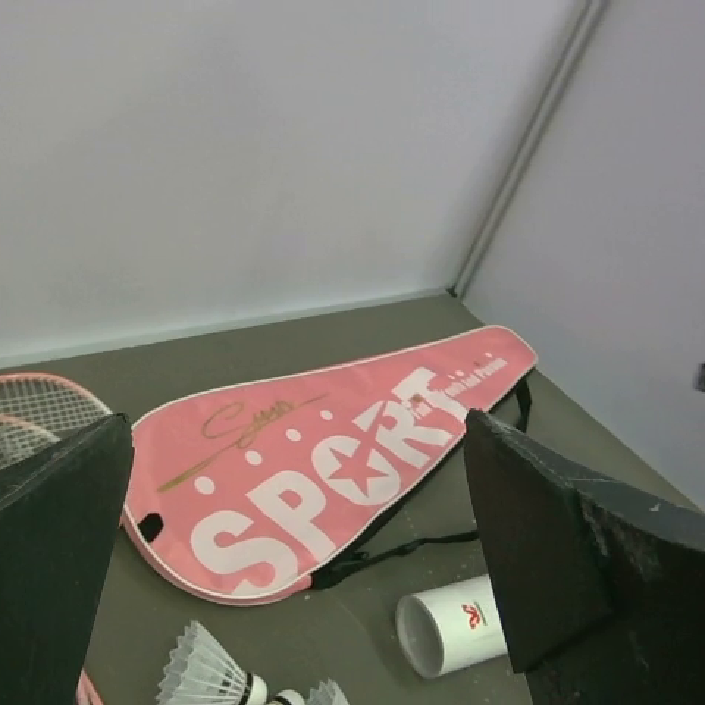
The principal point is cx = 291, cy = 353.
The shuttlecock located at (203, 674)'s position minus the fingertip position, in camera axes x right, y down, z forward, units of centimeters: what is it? (-6.5, 21.5, 26.6)
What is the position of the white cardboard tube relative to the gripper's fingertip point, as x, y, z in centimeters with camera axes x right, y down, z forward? (12.9, 20.5, 32.2)
